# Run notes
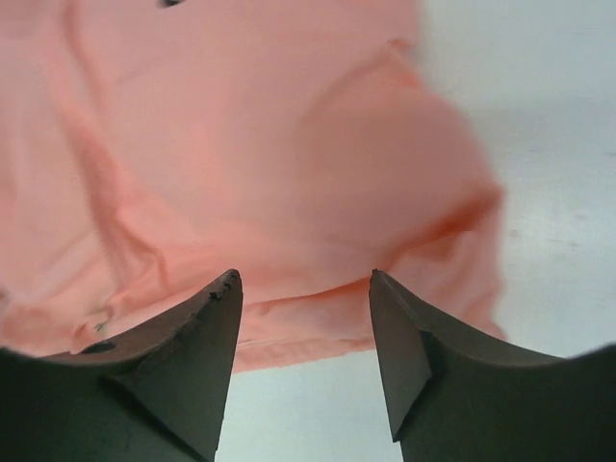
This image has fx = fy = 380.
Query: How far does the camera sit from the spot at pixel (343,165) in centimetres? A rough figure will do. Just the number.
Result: 23
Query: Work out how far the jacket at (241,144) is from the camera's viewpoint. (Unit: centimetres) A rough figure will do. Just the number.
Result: 24
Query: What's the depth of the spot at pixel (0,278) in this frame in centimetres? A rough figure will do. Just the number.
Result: 32
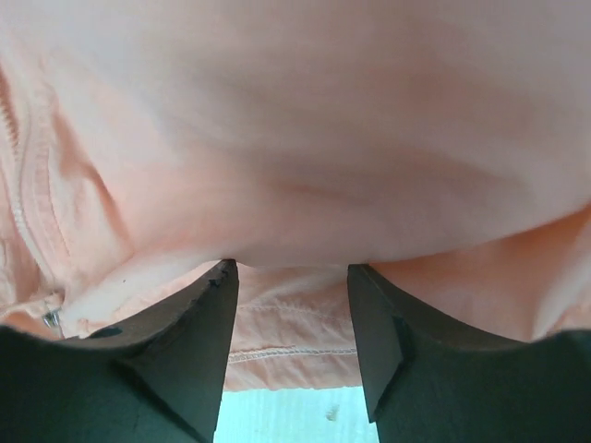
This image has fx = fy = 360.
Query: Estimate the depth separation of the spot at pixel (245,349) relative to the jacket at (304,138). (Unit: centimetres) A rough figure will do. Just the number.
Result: 4
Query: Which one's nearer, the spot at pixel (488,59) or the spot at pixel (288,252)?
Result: spot at pixel (488,59)
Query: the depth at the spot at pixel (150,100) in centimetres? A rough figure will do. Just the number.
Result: 15
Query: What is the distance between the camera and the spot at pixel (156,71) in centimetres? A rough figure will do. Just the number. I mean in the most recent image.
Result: 15
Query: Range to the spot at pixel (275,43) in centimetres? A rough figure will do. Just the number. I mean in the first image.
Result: 23
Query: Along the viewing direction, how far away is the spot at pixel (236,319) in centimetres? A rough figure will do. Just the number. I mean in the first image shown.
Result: 14
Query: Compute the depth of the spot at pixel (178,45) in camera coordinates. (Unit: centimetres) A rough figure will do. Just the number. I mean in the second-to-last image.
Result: 25
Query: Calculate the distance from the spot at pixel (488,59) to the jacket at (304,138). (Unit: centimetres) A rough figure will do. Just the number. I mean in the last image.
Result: 7
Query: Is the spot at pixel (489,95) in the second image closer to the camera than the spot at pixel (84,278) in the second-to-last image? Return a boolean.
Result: True
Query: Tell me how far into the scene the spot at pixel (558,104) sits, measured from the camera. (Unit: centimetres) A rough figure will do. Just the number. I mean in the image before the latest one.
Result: 20
